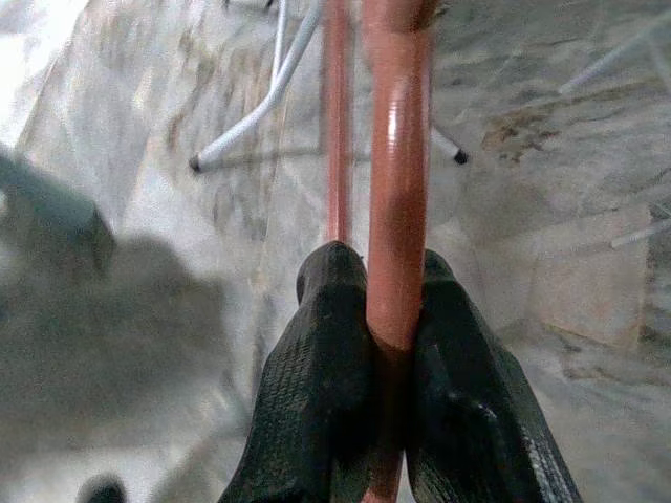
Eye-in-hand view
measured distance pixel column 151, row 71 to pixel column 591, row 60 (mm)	1069
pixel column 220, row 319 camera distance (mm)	796
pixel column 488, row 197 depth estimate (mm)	887
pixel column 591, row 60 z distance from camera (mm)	1020
